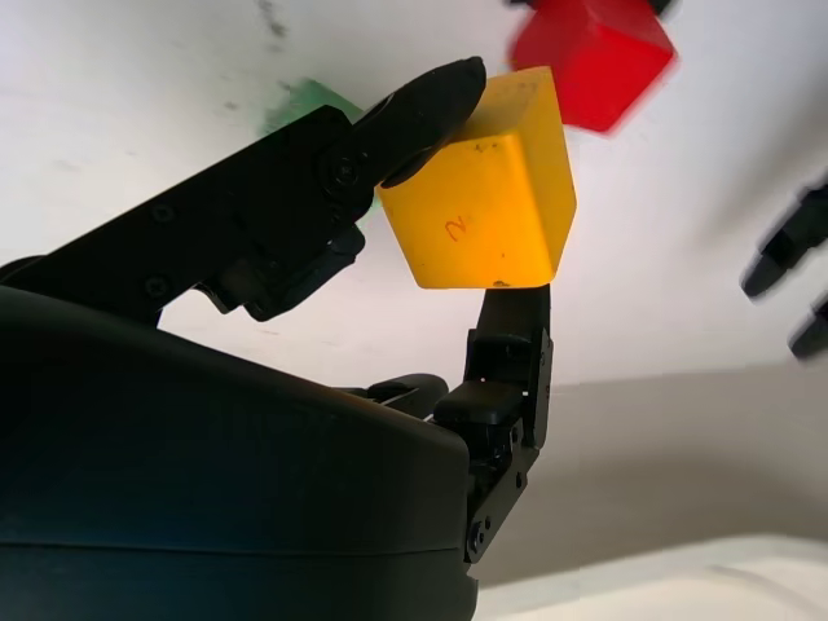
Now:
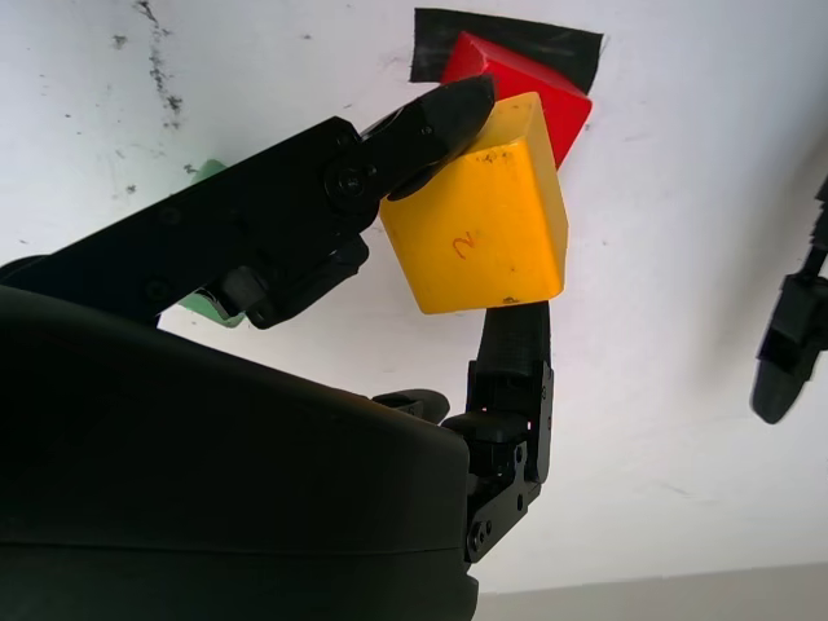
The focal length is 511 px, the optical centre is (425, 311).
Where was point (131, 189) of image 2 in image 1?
[230, 107]
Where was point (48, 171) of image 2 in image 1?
[156, 93]
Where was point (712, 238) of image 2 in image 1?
[747, 135]
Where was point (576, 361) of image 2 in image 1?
[602, 233]
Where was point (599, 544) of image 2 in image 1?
[588, 360]
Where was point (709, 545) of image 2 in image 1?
[674, 359]
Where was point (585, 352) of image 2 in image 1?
[611, 226]
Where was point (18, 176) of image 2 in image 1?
[129, 99]
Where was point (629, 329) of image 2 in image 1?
[653, 208]
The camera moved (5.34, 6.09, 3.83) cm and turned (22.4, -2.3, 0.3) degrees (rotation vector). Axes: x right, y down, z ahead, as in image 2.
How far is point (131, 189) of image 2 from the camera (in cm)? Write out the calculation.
Same point in image 1: (230, 107)
Lens distortion: small
Without the rotation = (230, 107) rotated by (-22.4, 2.3, -0.3) degrees = (266, 319)
Parallax in x = 266 − 131 = 135 px
Pixels from centre = 266 − 425 = -159 px
Depth = (focal length × move right − pixels from centre × move ahead) / parallax = (511 × 5.34 − (-159) × 3.83) / 135 = (2728.74 − (-608.97)) / 135 = 3337.71 / 135 = 24.7 cm
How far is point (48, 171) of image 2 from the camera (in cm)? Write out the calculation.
Same point in image 1: (156, 93)
Lens distortion: small
Without the rotation = (156, 93) rotated by (-22.4, 2.3, -0.3) degrees = (201, 308)
Parallax in x = 201 − 48 = 153 px
Pixels from centre = 201 − 425 = -224 px
Depth = (focal length × move right − pixels from centre × move ahead) / parallax = (511 × 5.34 − (-224) × 3.83) / 153 = (2728.74 − (-857.92)) / 153 = 3586.66 / 153 = 23.4 cm
